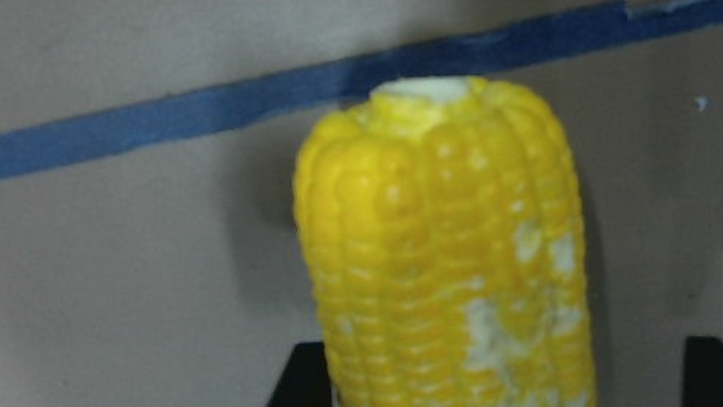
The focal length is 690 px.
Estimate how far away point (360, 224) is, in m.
0.115
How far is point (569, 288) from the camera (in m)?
0.125
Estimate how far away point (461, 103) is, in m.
0.119
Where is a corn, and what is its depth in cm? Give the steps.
Position in the image: (446, 264)
Opposite edges: (314, 289), (585, 269)
Span in pixels = √((585 − 314)² + (289 − 269)²) = 272 px
True span ≈ 5.0 cm
Distance from the camera = focal length × true span ÷ span in pixels = 690 × 5.0 ÷ 272 = 12.7 cm
